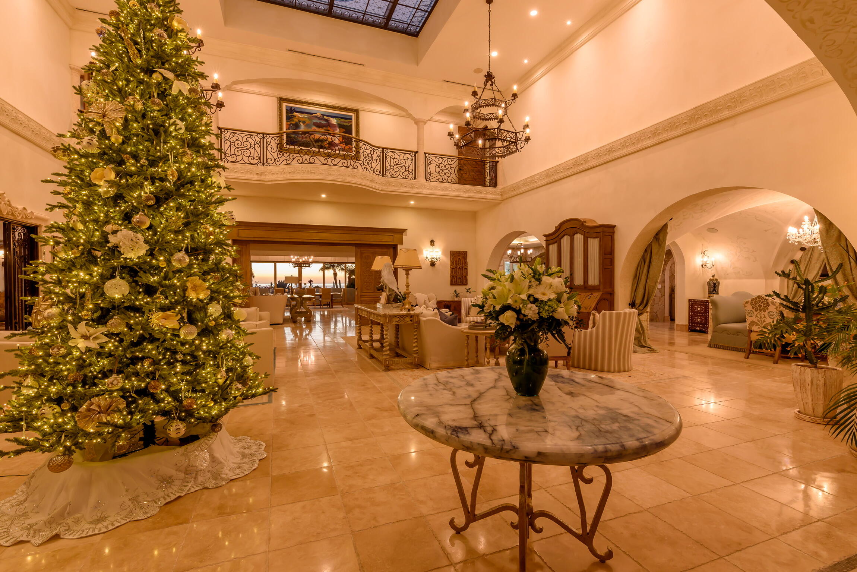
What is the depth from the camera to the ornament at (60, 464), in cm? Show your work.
Opposite edges: (47, 468), (73, 458)
Physical span parallel to the image plane ≈ 14.1 cm
Span in pixels = √((73 - 47)² + (468 - 458)²) = 28 px
Focal length ≈ 360 px
Distance from the camera = focal length · physical span / span in pixels = 360 · 14.1 / 28 = 181.3 cm
